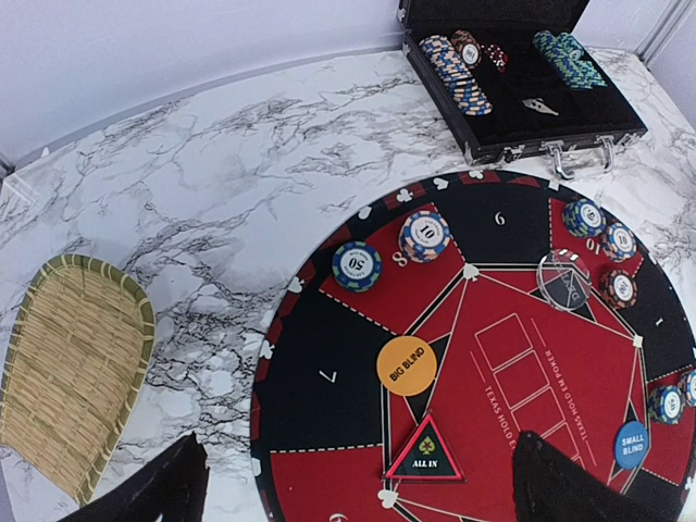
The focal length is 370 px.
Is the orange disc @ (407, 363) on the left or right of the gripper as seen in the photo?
For the orange disc @ (407, 363), it's right.
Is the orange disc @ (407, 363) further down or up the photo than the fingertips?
The orange disc @ (407, 363) is further up in the photo.
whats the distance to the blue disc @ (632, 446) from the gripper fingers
The fingertips are 33.6 centimetres from the blue disc @ (632, 446).
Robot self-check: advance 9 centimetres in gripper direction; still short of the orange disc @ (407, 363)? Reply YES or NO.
YES
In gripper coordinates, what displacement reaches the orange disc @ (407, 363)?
The fingertips will meet the orange disc @ (407, 363) after a gripper-frame move of 4.0 centimetres right, 10.1 centimetres down and 16.5 centimetres forward.
